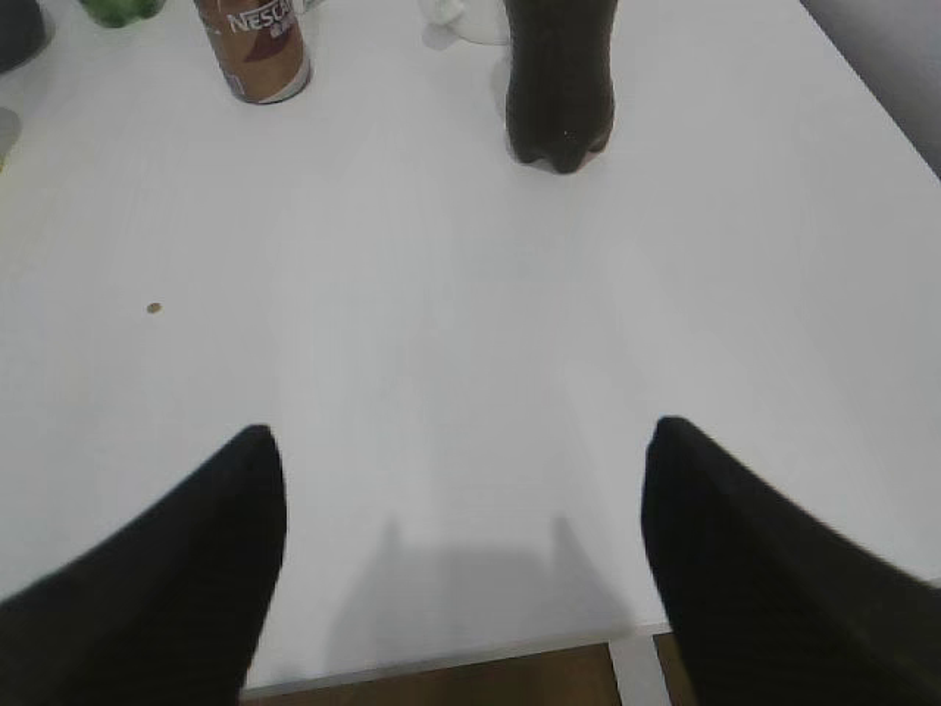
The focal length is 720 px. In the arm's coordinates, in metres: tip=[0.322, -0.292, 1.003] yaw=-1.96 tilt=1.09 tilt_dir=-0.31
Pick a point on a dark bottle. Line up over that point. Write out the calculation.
Dark bottle: at (559, 83)
Where the gripper would land: (528, 679)
Offset right in the image ≈ 0.034 m
Offset up in the image ≈ 0.237 m
Image right, in the arm's axes = (cos(yaw), sin(yaw)) = (cos(-1.96), sin(-1.96)) = (-0.379, -0.925)
Image up, in the arm's axes = (-sin(yaw), cos(yaw)) = (0.925, -0.379)
Move = offset right · image right + offset up · image up = 0.034 · (-0.379, -0.925) + 0.237 · (0.925, -0.379) = (0.206, -0.121) m
Target = tip + move = (0.322, -0.292) + (0.206, -0.121) = (0.528, -0.413) m
Length of the move = √(0.206² + (-0.121)²) = 0.239 m
Lined up already (within 0.02 m)? 0.239 ≥ 0.02, so no
